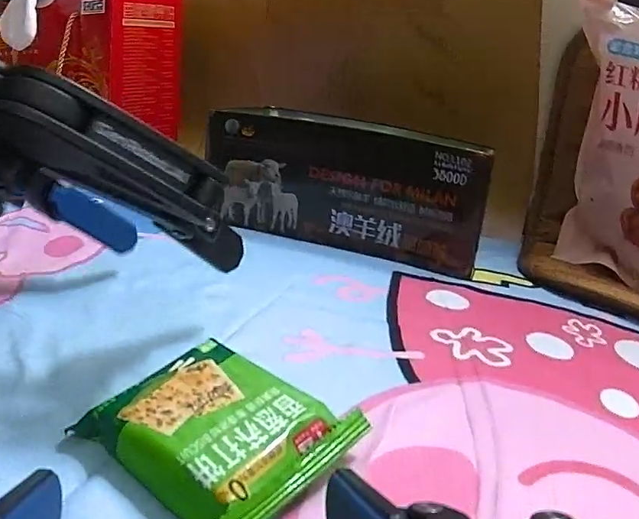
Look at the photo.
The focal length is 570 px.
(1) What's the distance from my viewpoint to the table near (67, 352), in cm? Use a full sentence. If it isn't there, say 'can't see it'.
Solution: Judging by eye, the table near (67, 352) is 23.1 centimeters from the camera.
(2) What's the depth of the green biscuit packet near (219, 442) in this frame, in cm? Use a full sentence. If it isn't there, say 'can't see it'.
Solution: The distance between the lens and the green biscuit packet near (219, 442) is 16.4 centimeters.
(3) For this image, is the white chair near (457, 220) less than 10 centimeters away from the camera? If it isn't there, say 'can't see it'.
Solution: can't see it
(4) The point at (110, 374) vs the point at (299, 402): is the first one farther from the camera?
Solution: Yes.
